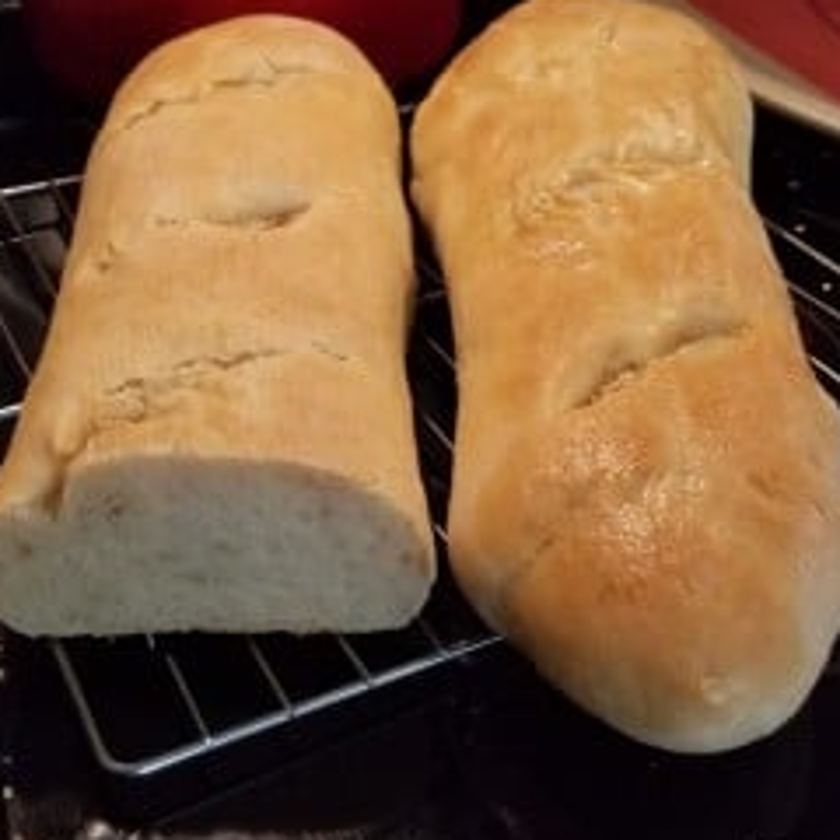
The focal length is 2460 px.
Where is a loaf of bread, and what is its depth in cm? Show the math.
Location: (222, 362)
Edges: (173, 628), (285, 19)
Size in the image = √((285 − 173)² + (628 − 19)²) = 619 px
Real size ≈ 19.4 cm
Depth = focal length × real size ÷ size in the image = 2460 × 19.4 ÷ 619 = 77.1 cm
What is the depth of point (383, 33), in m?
1.015
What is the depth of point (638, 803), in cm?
74.3
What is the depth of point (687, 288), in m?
0.805
